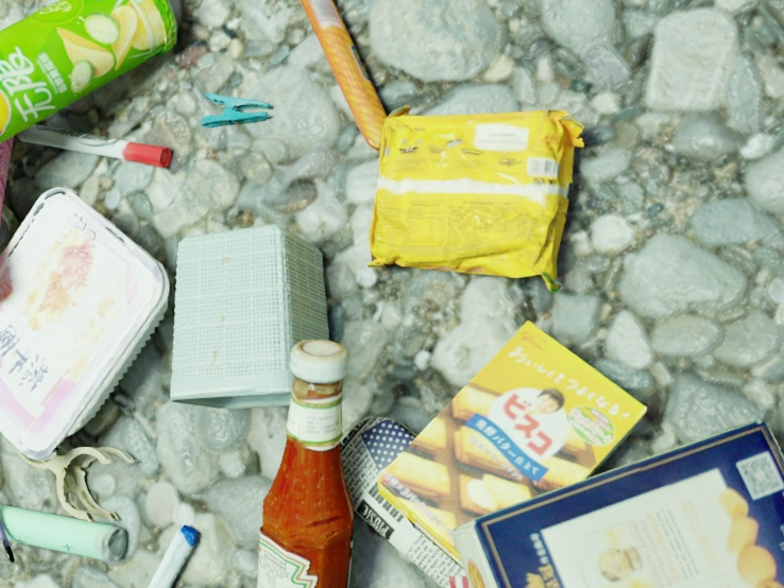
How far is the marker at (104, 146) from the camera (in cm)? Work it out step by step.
Opposite edges: (19, 134), (172, 158)
Physical size across the line of sight: about 12.2 cm
Apparent size = sqrt((172 - 19)^2 + (158 - 134)^2) = 155 px
Focal length: about 970 px
Depth = focal length * physical size / apparent size = 970 * 12.2 / 155 = 76.3 cm
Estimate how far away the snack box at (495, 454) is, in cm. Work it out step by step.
Opposite edges: (587, 362), (424, 533)
Physical size across the line of sight: about 14.0 cm
Apparent size = sqrt((587 - 424)^2 + (533 - 362)^2) = 236 px
Depth = focal length * physical size / apparent size = 970 * 14.0 / 236 = 57.5 cm
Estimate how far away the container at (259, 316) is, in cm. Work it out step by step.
Opposite edges: (251, 227), (251, 407)
Physical size across the line of sight: about 12.1 cm
Apparent size = 407 - 227 = 180 px
Depth = focal length * physical size / apparent size = 970 * 12.1 / 180 = 65.2 cm
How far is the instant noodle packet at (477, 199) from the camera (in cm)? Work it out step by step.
Opposite edges: (374, 199), (568, 199)
Physical size across the line of sight: about 12.4 cm
Apparent size = 568 - 374 = 194 px
Depth = focal length * physical size / apparent size = 970 * 12.4 / 194 = 62.0 cm
